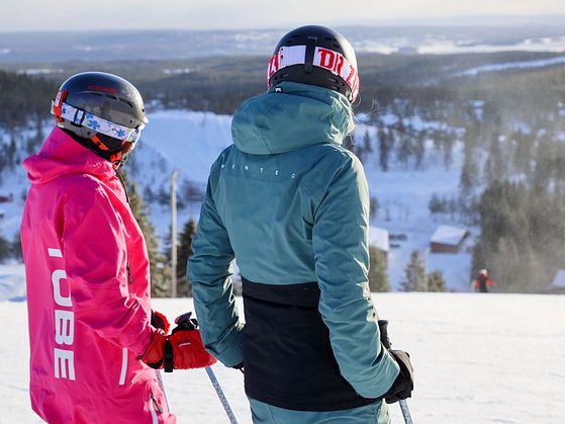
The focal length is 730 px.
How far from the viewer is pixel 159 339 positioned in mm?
1933

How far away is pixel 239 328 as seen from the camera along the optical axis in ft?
6.27

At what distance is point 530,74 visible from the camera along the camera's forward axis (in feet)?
251

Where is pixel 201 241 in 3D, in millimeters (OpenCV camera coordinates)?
(-203, 74, 1839)

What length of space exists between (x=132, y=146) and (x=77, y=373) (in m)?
0.72

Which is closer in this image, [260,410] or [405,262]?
[260,410]

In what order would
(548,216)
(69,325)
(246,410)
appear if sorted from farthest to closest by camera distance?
(548,216) → (246,410) → (69,325)

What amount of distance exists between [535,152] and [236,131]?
242ft

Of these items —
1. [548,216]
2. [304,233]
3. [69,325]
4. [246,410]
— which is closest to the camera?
[304,233]

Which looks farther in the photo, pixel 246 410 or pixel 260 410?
pixel 246 410

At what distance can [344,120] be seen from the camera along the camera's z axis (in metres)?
1.65

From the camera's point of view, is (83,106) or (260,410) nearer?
(260,410)

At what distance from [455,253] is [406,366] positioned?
195 ft

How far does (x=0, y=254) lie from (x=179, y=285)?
1475 inches

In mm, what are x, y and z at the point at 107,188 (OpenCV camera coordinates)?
(-455, -61, 1911)

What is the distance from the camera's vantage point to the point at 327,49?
1.68 m

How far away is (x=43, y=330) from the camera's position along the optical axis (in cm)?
197

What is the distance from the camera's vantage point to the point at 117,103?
220cm

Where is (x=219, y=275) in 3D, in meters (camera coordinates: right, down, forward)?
(-0.16, 0.16, 1.87)

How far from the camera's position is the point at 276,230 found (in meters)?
1.59

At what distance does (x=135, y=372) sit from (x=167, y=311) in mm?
4284

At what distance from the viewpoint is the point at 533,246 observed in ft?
167

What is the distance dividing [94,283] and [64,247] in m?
0.12
